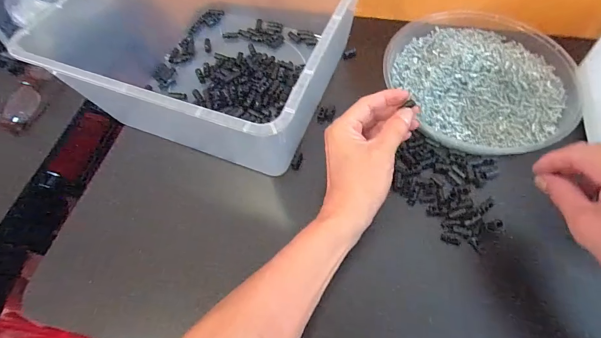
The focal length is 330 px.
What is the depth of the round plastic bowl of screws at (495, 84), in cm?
42.5
